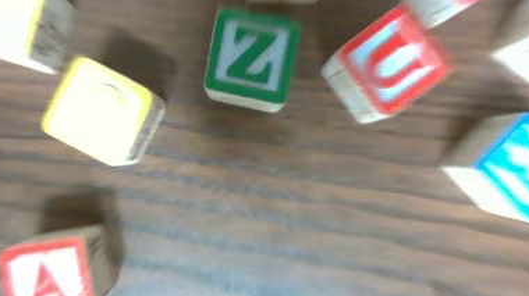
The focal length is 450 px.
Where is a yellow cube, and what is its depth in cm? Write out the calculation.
Pixel: (103, 114)
Endpoints: (85, 153), (123, 76)
Size in the image = sqrt((123 - 85)^2 + (153 - 76)^2) = 86 px
Actual size: about 3.0 cm
Depth = focal length * actual size / size in the image = 450 * 3.0 / 86 = 15.7 cm
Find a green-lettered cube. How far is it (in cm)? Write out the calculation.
Pixel: (255, 40)
Endpoints: (210, 52), (292, 68)
Size in the image = sqrt((292 - 210)^2 + (68 - 52)^2) = 84 px
Actual size: about 2.9 cm
Depth = focal length * actual size / size in the image = 450 * 2.9 / 84 = 15.5 cm
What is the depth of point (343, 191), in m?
0.194
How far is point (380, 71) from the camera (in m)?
0.161
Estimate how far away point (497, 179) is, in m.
0.165
